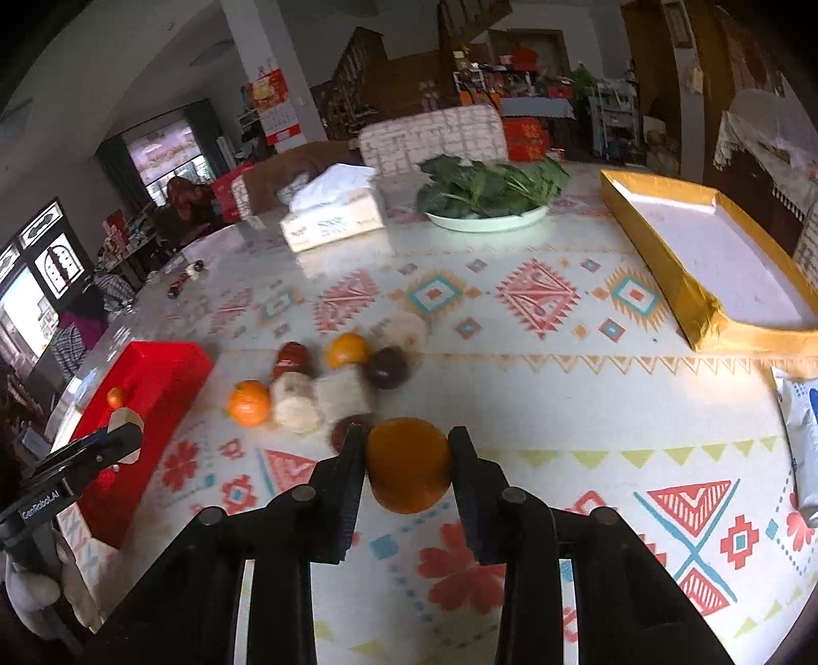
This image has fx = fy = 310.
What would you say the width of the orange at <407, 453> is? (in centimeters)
2.8
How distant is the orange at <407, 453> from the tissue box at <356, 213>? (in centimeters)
36.8
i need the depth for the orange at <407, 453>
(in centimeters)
9.8
